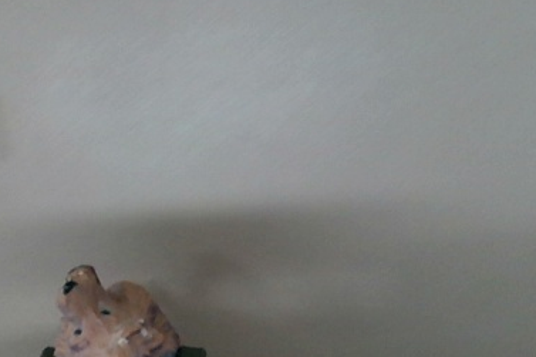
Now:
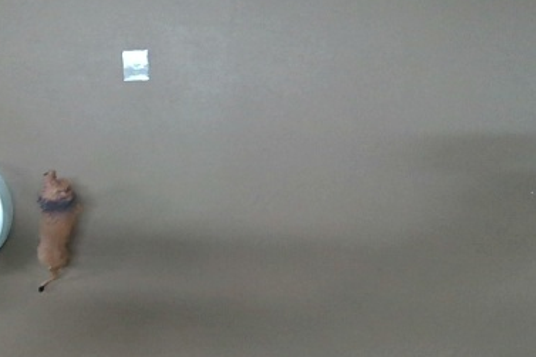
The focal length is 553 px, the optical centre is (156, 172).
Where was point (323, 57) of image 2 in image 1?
[372, 63]
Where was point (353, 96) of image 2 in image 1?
[449, 136]
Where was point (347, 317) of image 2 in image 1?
out of view
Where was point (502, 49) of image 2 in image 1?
out of view
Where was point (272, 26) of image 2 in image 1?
[252, 13]
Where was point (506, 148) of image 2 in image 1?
out of view
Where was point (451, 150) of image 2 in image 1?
out of view
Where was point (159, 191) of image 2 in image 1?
out of view
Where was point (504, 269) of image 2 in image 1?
out of view
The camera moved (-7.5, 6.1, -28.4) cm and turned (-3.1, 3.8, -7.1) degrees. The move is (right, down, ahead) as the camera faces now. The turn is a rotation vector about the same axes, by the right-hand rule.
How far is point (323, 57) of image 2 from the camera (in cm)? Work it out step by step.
Same point in image 1: (372, 63)
Lens distortion: small
Corrected for the turn = (372, 63) rotated by (3.1, -3.8, 7.1) degrees = (346, 60)
Parallax in x = 346 - 323 = 23 px
Pixels from centre = 346 - 156 = 190 px
Depth = (focal length * move right - pixels from centre * move ahead) / parallax = (553 * (-7.5) - 190 * (-28.4)) / 23 = (-4147.5 - (-5396)) / 23 = 1248.5 / 23 = 54.3 cm
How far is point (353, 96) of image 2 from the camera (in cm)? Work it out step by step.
Same point in image 1: (449, 136)
Lens distortion: small
Corrected for the turn = (449, 136) rotated by (3.1, -3.8, 7.1) degrees = (408, 141)
Parallax in x = 408 - 353 = 55 px
Pixels from centre = 408 - 156 = 252 px
Depth = (focal length * move right - pixels from centre * move ahead) / parallax = (553 * (-7.5) - 252 * (-28.4)) / 55 = (-4147.5 - (-7156.8)) / 55 = 3009.3 / 55 = 54.7 cm
